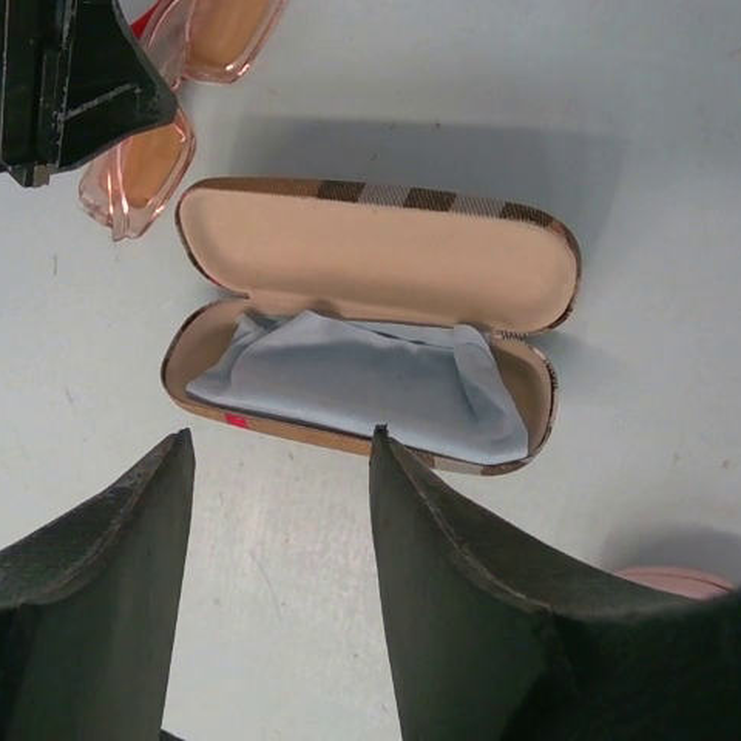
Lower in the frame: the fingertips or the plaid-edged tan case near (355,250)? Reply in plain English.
In the frame, the fingertips appear lower than the plaid-edged tan case near (355,250).
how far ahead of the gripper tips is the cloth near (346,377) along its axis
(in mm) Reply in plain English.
Moving straight along its axis, the tool tip reaches the level of the cloth near (346,377) after 88 millimeters.
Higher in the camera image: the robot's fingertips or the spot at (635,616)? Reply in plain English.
In the camera image, the robot's fingertips appear higher than the spot at (635,616).
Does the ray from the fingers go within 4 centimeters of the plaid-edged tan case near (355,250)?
no
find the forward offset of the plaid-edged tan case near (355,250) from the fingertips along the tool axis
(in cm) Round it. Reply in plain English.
The plaid-edged tan case near (355,250) lies ahead of the gripper tips, along the gripper axis, by 12 centimeters.
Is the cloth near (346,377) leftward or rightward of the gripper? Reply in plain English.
Relative to the end effector, the cloth near (346,377) falls on the right.
